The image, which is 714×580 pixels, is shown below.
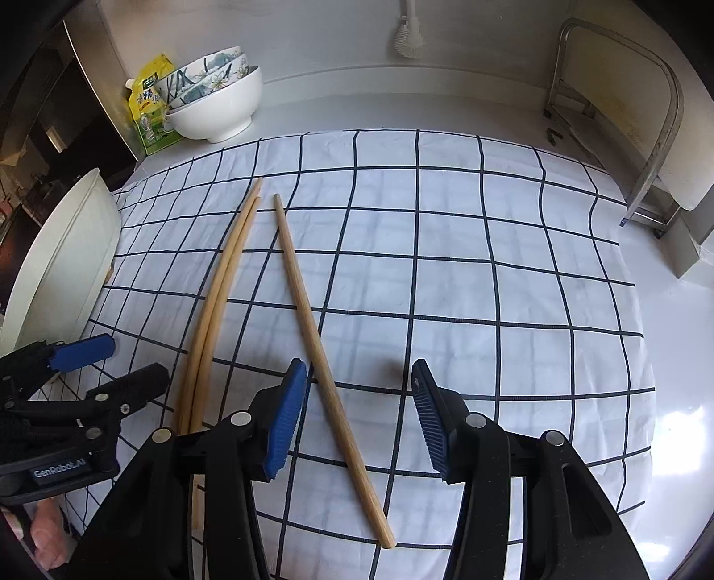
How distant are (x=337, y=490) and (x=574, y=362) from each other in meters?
0.14

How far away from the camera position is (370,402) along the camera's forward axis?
0.407 ft

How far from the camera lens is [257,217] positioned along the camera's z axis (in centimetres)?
18.9

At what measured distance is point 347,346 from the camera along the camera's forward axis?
0.14m

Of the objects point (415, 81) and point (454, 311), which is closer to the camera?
point (454, 311)

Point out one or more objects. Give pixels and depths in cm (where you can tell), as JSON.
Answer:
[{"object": "brush", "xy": [408, 40]}, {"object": "single chopstick", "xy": [312, 330], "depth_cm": 14.2}, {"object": "metal rack", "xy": [646, 133]}]

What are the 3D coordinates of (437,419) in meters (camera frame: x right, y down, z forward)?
(0.025, 0.036, 0.078)

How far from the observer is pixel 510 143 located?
6.25 inches

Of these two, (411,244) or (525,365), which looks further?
(411,244)

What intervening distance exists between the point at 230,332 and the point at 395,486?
122 mm

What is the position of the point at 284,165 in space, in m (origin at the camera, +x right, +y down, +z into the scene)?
(-0.062, -0.116, 0.202)

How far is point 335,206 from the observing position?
0.601ft

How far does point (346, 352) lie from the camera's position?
5.37 inches

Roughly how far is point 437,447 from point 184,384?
0.14 m

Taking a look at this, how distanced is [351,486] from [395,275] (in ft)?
0.37

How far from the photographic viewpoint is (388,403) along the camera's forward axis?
123 mm

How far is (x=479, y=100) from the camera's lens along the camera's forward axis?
0.26m

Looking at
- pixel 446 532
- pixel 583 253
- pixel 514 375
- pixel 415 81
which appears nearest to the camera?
pixel 446 532
